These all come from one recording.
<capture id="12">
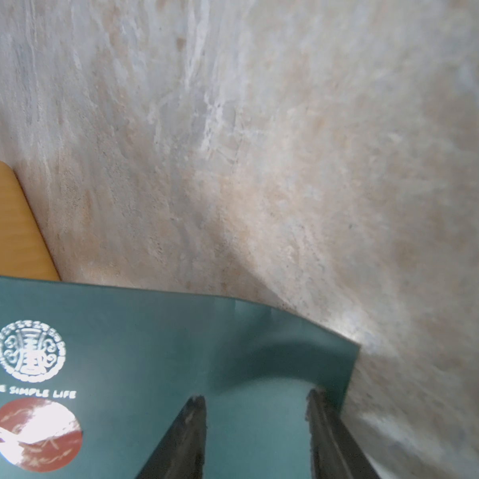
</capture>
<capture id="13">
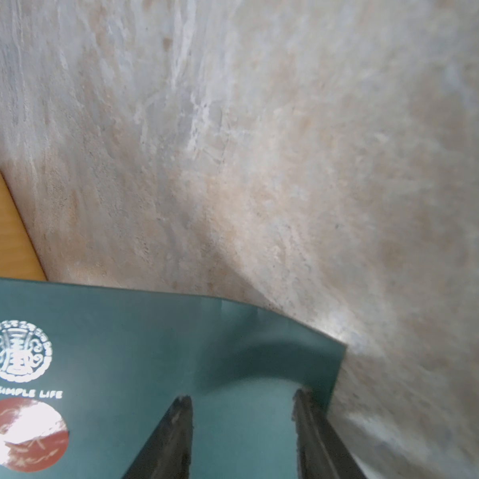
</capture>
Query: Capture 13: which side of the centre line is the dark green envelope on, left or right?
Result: left
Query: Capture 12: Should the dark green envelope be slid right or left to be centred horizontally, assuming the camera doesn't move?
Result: right
